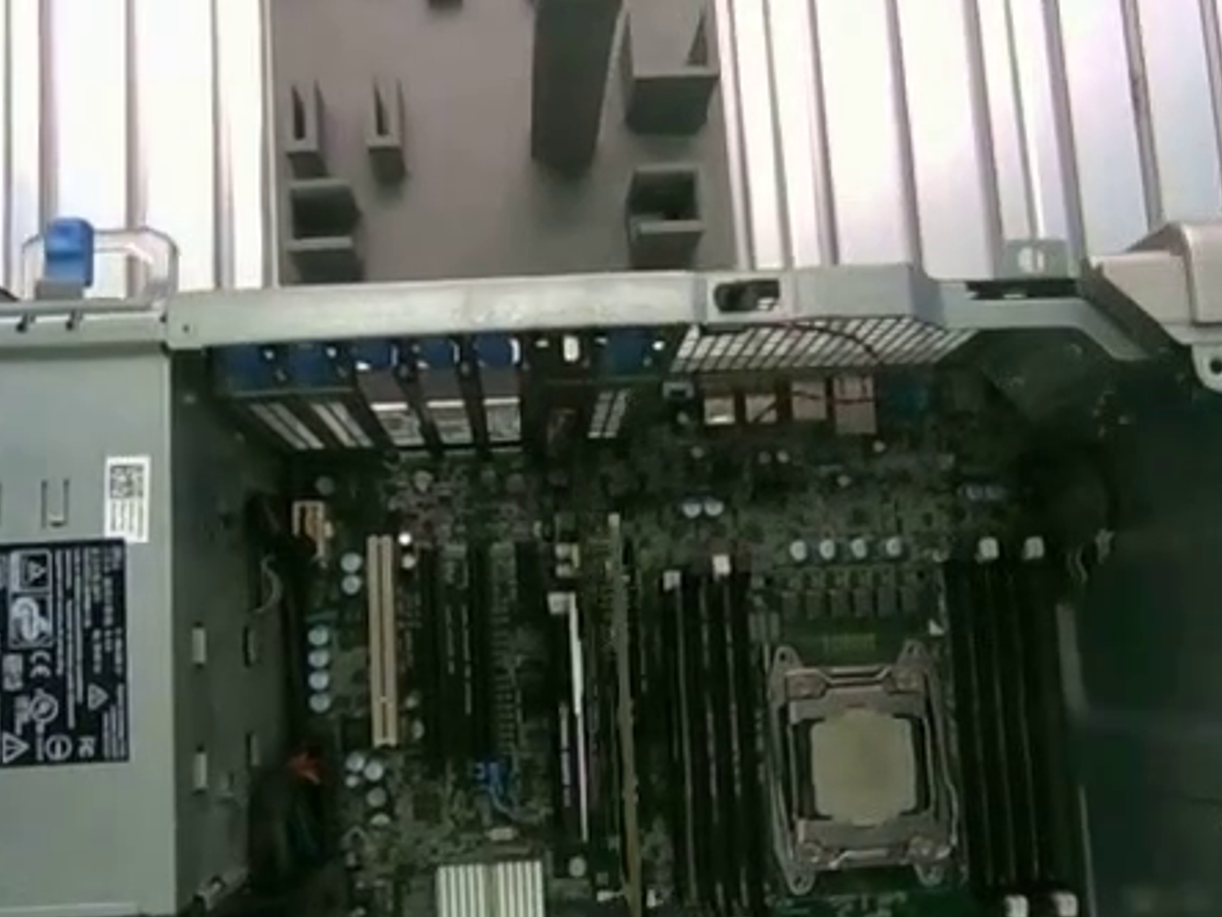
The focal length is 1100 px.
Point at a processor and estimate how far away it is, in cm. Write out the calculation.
Pixel: (865, 764)
Opposite edges: (858, 708), (869, 826)
Apparent size = √((869 − 858)² + (826 − 708)²) = 119 px
Real size ≈ 4.9 cm
Depth = focal length × real size / apparent size = 1100 × 4.9 / 119 = 45.3 cm
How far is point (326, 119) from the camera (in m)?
0.497
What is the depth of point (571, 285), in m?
0.326
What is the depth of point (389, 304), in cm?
32.3
